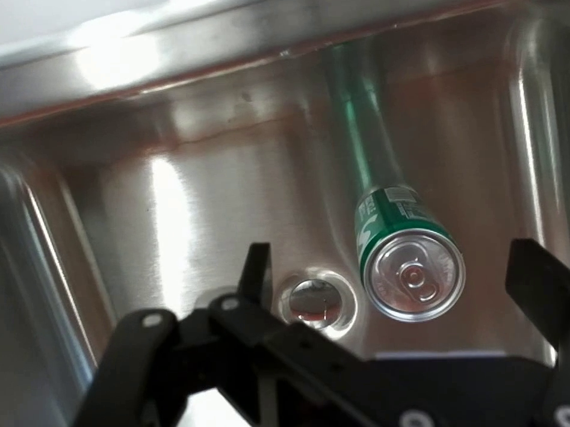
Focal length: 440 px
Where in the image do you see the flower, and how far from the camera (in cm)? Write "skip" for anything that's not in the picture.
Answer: skip
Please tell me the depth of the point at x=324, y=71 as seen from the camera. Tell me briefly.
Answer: The distance from the camera to the point at x=324, y=71 is 29.6 cm.
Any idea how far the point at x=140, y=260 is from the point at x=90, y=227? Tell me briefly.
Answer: The point at x=90, y=227 lies at a distance from the point at x=140, y=260 of about 4.5 cm.
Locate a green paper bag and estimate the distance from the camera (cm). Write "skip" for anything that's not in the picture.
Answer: skip
